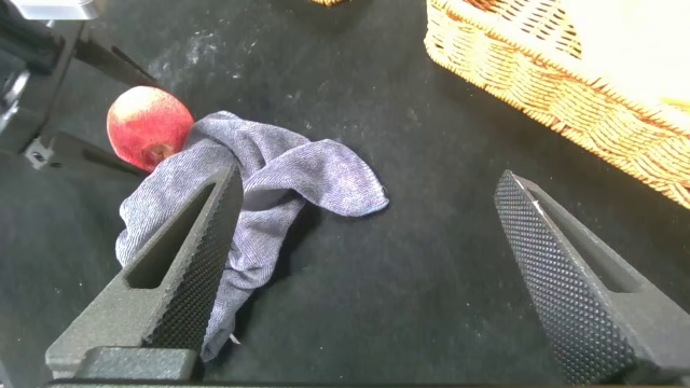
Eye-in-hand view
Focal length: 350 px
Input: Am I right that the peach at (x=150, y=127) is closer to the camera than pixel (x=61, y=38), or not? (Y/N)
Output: N
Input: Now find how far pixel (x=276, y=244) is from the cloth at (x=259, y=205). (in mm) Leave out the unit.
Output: 31
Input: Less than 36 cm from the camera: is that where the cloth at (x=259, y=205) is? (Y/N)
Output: Y
